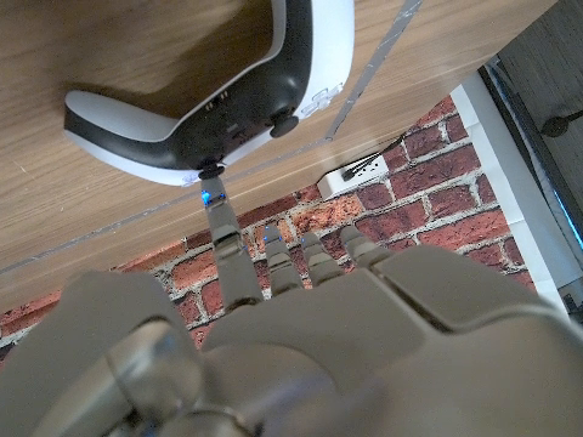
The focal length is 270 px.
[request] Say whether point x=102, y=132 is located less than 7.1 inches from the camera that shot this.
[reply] Yes.
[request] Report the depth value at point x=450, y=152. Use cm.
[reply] 68.5 centimetres.
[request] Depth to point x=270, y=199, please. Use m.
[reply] 0.606 metres.
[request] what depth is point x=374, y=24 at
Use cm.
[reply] 20.9 centimetres.
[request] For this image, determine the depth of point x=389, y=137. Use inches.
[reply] 21.6 inches.
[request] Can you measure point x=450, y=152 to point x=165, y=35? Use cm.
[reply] 69.6 centimetres.
